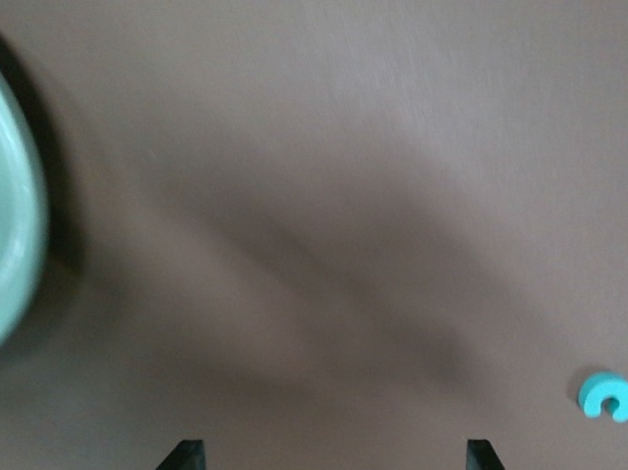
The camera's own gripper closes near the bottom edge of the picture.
the green plate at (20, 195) observed depth (mm):
185
L/R of the green plate w.r.t. gripper:
left
